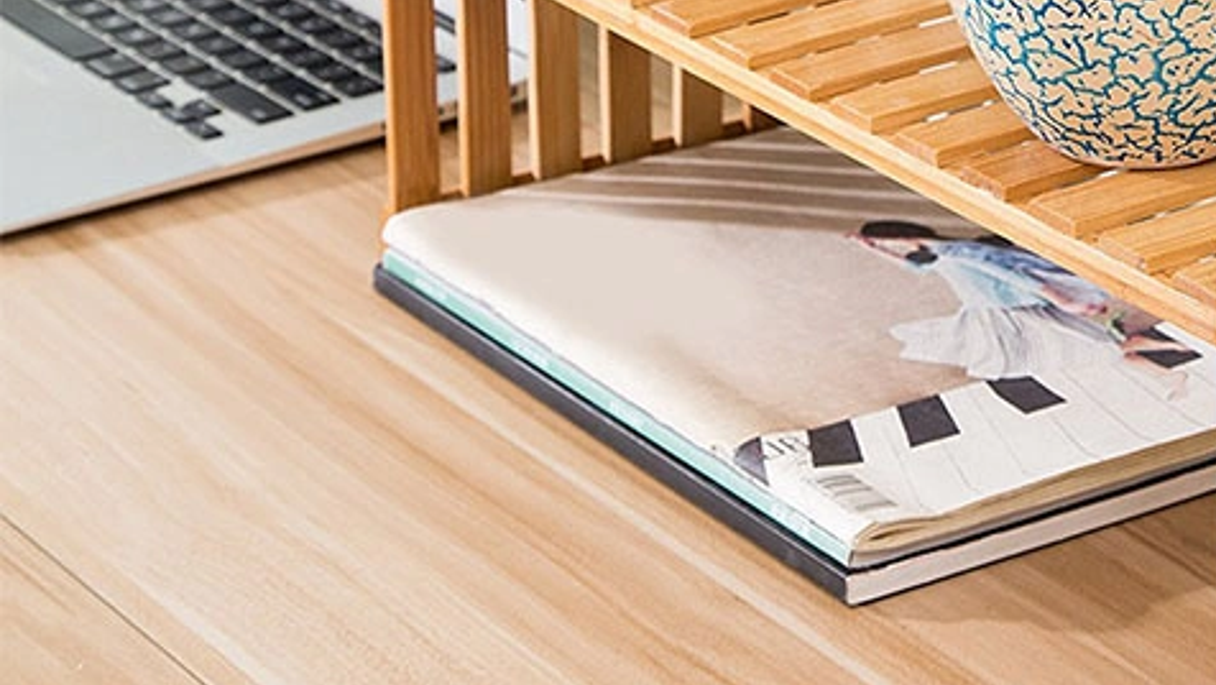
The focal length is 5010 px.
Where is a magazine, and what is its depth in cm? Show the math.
Location: (823, 351)
Edges: (387, 228), (1214, 458)
Span in pixels = √((1214 - 387)² + (458 - 228)²) = 858 px
Actual span ≈ 23.3 cm
Distance = focal length × actual span / span in pixels = 5010 × 23.3 / 858 = 136.1 cm
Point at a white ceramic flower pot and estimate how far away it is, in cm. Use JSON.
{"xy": [1143, 6], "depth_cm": 119.8}
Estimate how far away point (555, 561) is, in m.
1.29
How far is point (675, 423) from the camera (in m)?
1.32
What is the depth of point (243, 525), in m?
1.31
